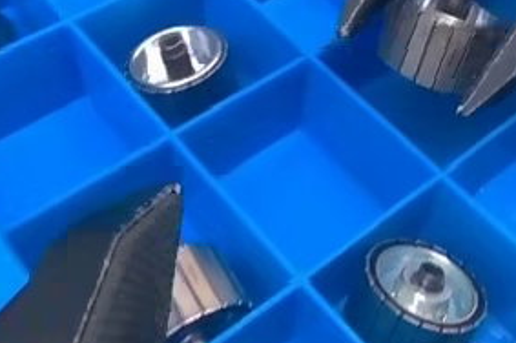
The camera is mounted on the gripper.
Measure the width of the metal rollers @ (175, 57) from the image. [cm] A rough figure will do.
approx. 3 centimeters
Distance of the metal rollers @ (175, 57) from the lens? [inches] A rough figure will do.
approx. 10 inches
